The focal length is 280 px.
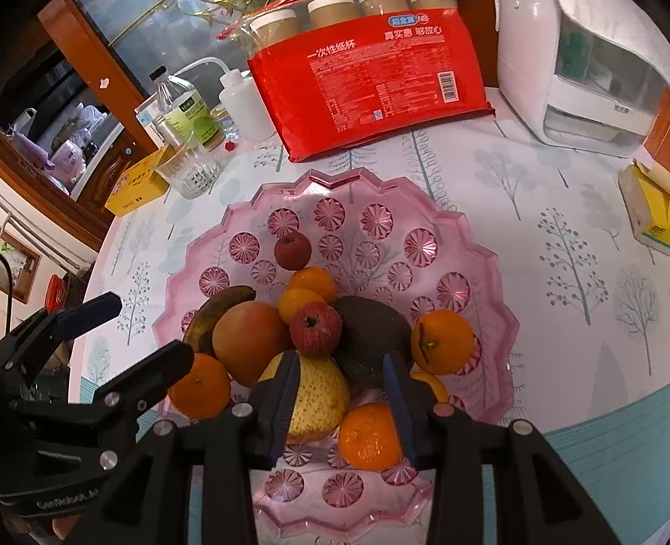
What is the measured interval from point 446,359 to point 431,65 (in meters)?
0.316

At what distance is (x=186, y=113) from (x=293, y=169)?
0.236 metres

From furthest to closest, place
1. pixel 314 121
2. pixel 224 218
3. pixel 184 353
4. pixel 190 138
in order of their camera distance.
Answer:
pixel 190 138
pixel 314 121
pixel 224 218
pixel 184 353

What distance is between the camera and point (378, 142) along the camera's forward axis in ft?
1.061

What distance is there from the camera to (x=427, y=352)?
0.141 m

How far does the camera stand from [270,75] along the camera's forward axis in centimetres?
23.9

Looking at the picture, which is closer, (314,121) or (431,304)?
(431,304)

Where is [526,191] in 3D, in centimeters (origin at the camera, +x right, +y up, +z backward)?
(21.2, 9.4, -24.0)

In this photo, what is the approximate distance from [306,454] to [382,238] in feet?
0.593

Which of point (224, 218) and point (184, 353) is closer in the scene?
point (184, 353)

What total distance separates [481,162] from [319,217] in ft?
0.675

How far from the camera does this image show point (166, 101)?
0.330 metres

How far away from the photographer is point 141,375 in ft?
0.278

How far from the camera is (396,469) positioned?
0.440ft

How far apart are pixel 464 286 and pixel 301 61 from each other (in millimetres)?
275

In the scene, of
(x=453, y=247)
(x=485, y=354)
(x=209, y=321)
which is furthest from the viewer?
(x=209, y=321)

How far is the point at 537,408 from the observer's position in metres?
0.156

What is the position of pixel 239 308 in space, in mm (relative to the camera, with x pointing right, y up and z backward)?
(-70, -26, -188)

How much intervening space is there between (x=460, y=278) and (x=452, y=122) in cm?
26.6

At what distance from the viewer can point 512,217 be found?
23.2 cm

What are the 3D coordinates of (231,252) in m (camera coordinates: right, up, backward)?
(-0.097, 0.019, -0.241)

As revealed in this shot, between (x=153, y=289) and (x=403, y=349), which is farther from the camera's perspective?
(x=153, y=289)

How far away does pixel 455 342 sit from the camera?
13.9cm
